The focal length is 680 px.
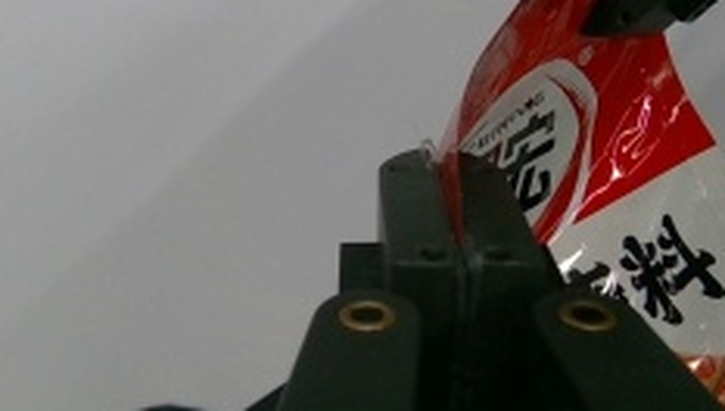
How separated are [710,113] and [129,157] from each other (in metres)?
0.215

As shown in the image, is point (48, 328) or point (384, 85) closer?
point (48, 328)

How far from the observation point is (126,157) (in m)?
0.244

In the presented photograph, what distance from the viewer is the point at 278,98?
254 mm

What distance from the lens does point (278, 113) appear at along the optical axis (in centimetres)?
25.0

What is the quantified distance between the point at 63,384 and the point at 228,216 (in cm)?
7.3

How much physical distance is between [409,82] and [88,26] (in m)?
0.132

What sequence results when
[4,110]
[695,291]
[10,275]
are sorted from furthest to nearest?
1. [4,110]
2. [10,275]
3. [695,291]

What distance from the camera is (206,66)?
0.853 ft

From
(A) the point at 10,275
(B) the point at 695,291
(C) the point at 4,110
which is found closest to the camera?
(B) the point at 695,291

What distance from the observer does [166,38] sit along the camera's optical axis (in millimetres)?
266

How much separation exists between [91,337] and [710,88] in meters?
0.237

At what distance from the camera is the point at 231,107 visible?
0.252 metres

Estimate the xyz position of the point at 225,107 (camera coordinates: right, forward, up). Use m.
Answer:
(-0.051, 0.252, 0.037)

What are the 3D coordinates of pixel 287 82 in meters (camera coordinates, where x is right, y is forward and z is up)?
(-0.029, 0.257, 0.047)

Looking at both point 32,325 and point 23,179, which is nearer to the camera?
point 32,325

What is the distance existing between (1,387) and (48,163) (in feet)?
0.257

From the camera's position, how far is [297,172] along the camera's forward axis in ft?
0.789

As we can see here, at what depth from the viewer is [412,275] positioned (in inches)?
3.24

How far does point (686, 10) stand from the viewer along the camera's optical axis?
0.158 meters

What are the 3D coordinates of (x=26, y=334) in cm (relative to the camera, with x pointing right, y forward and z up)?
(-10.7, 21.7, -4.1)

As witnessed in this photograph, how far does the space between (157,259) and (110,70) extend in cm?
8.3

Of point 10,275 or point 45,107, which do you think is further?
point 45,107
